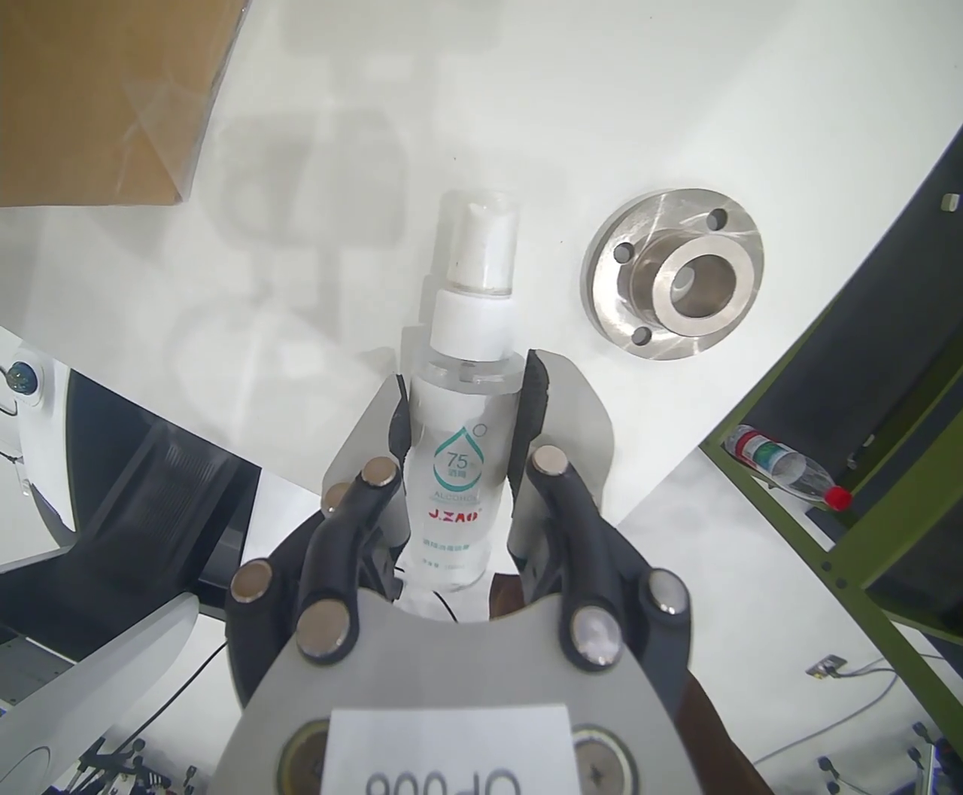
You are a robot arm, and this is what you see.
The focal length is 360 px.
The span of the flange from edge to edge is 2.3 in.
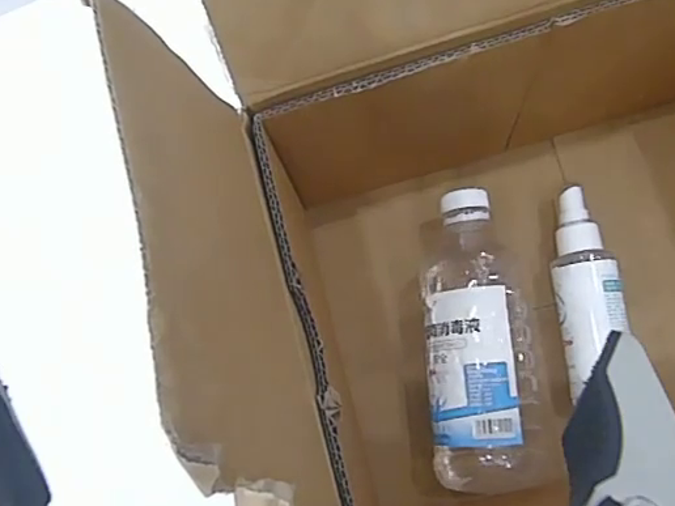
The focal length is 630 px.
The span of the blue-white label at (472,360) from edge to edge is 1.9 in.
